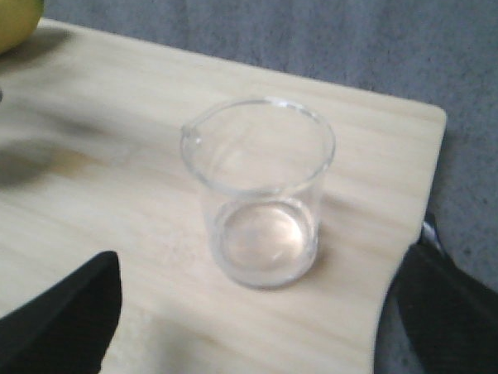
[request] Determine if the end effector, advanced 80 mm along its pointing direction, would still be short of the lemon.
[reply] Yes
[request] For the lemon, what's the left/right correction for the gripper?
[reply] 156 mm left
[request] In its own camera frame, must the tool tip rise or drop to point straight at the lemon?
[reply] Up
